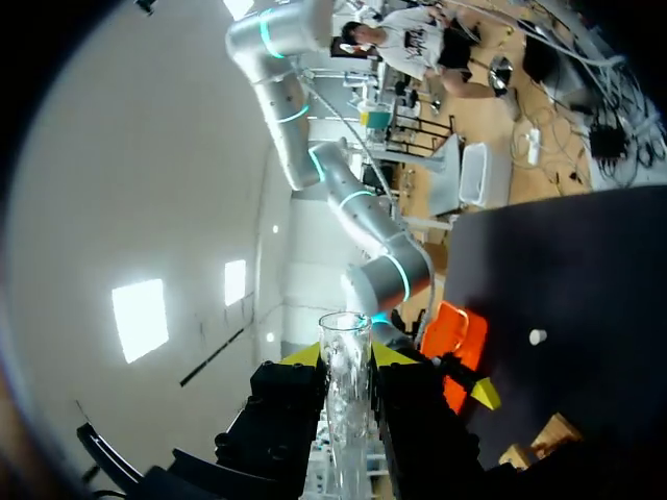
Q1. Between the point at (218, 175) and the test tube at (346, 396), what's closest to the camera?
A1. the test tube at (346, 396)

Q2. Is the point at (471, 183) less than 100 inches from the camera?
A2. yep

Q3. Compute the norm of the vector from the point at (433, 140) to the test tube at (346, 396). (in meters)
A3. 3.177 meters

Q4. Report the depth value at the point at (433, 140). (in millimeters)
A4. 2499 millimeters

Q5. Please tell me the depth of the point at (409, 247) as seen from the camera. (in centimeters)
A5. 40.7 centimeters

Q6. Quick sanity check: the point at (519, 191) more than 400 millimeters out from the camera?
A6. yep

